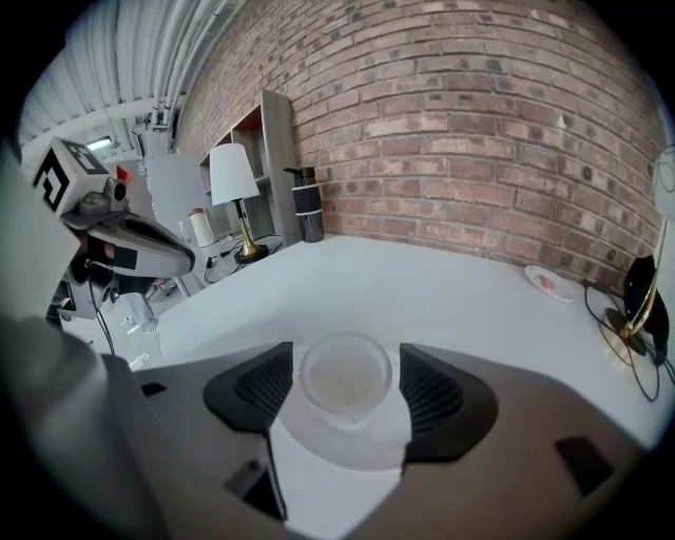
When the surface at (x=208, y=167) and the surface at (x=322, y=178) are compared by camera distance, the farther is the surface at (x=208, y=167).
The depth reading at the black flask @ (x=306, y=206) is 486 mm.
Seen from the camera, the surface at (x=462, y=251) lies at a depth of 389 mm.
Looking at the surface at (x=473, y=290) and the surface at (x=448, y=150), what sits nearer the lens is the surface at (x=473, y=290).
